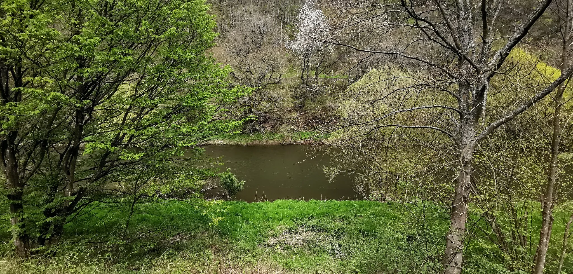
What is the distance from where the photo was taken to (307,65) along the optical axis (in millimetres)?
24625

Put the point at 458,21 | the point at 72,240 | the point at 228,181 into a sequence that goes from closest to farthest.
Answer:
the point at 458,21, the point at 72,240, the point at 228,181

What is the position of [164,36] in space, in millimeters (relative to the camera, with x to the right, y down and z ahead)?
(-2500, -2046, 4656)

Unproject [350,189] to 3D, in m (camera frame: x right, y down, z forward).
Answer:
(3.30, 2.66, 11.67)

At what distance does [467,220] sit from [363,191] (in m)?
5.15

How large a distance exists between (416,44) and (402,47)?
3659mm

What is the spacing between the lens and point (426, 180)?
461 cm

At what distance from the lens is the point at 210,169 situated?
6598 mm

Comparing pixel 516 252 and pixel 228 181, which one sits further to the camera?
pixel 228 181

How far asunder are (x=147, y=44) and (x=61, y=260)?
474 cm

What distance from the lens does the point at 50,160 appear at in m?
5.09

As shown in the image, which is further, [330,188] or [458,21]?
[330,188]

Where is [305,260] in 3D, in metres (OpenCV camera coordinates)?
(0.45, 2.91, 5.36)

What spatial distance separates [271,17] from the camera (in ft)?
78.5

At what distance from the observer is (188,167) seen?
6395mm

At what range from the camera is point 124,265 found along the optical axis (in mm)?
4555

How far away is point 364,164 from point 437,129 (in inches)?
375

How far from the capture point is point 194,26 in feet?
18.2

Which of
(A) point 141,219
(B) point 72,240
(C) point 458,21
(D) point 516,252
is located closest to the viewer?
(C) point 458,21

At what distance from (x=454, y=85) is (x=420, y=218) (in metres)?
3.63

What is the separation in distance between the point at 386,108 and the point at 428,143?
3.82 metres

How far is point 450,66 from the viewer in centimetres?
397
